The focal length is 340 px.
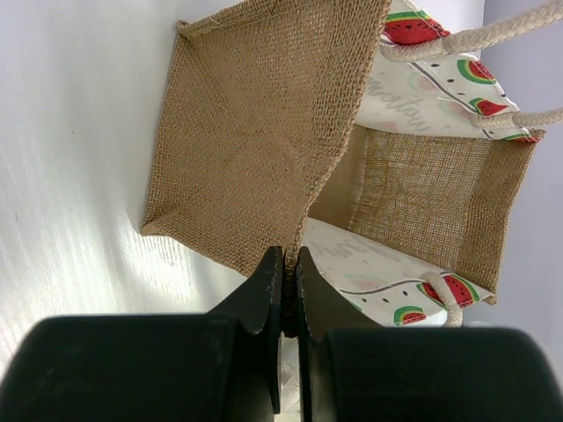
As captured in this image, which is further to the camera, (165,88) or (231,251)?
(165,88)

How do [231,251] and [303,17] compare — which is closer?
[303,17]

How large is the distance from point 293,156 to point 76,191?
135 millimetres

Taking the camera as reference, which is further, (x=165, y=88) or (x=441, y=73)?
(x=165, y=88)

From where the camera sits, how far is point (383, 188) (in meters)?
0.32

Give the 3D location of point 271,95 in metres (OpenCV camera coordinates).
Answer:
(-0.007, -0.054, 0.160)

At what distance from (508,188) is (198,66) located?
0.23 metres

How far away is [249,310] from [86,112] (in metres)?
0.17

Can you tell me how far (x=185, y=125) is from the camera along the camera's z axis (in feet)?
0.68

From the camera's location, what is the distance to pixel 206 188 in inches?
7.64

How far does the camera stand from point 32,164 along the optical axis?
0.18 m

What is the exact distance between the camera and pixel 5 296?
0.18 metres

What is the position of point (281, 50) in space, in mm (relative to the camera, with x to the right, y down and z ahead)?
(-2, -71, 151)

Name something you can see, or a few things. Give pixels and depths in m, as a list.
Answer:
- canvas bag (255, 141): 0.171 m

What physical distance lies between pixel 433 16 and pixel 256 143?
1.212ft

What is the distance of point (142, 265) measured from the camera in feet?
0.76

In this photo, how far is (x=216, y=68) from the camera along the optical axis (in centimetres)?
19.1

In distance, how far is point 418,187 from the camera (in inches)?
11.58
